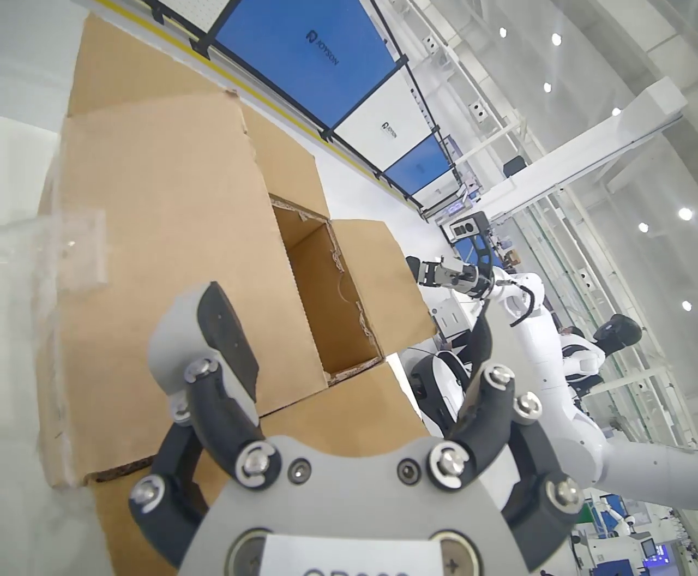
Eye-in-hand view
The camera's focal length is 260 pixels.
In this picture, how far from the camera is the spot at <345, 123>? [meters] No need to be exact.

Approximately 2.74 m.

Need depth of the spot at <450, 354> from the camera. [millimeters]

Its depth is about 2109 mm.

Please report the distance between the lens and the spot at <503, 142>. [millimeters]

The spot at <503, 142> sits about 7173 mm away.

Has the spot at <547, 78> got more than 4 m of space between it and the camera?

yes

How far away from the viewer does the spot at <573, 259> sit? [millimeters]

7398 mm, roughly.

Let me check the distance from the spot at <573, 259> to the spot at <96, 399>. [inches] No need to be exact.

Looks like 386 in.

